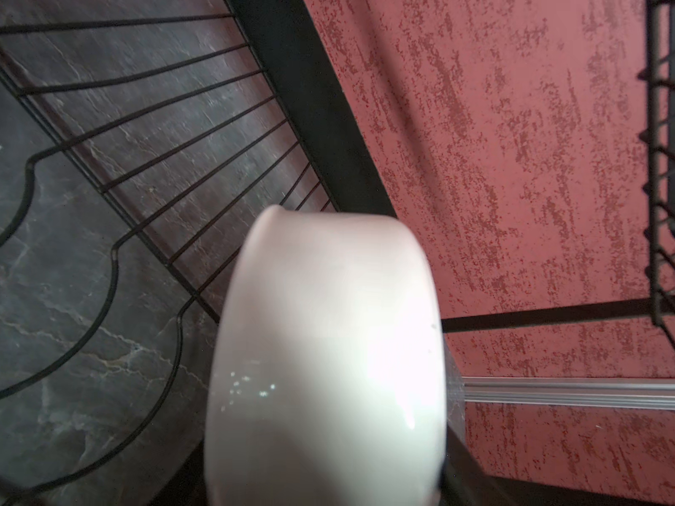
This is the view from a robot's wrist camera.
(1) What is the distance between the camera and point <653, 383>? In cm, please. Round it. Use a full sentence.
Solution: The distance between the lens and point <653, 383> is 50 centimeters.
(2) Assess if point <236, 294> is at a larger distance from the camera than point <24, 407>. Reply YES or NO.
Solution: NO
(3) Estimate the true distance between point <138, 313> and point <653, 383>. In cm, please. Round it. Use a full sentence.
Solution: The segment joining point <138, 313> and point <653, 383> has a length of 73 centimeters.
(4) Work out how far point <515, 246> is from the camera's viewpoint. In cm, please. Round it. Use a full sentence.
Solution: Along the camera's viewing axis, point <515, 246> is 45 centimeters out.
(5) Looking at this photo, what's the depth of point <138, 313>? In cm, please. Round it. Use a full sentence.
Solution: Along the camera's viewing axis, point <138, 313> is 12 centimeters out.
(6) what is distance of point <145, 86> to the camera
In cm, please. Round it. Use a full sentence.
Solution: From the lens, point <145, 86> is about 15 centimeters away.
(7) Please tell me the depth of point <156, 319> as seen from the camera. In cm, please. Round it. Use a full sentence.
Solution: The distance between the lens and point <156, 319> is 13 centimeters.
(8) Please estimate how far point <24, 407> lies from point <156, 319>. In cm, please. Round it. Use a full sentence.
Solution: A string stretched from point <24, 407> to point <156, 319> would measure 5 centimeters.
